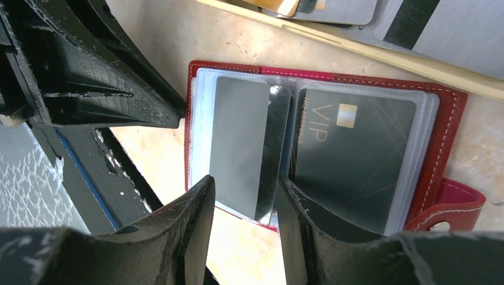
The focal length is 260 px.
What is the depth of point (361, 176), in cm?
12.5
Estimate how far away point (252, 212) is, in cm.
16.5
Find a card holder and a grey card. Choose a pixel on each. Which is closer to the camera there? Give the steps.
Card holder: pixel (457, 206), depth ≈ 9.7 cm
Grey card: pixel (354, 129), depth ≈ 12.2 cm
Compare the depths: 9.7 < 12.2
Answer: card holder
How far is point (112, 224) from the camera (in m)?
0.28
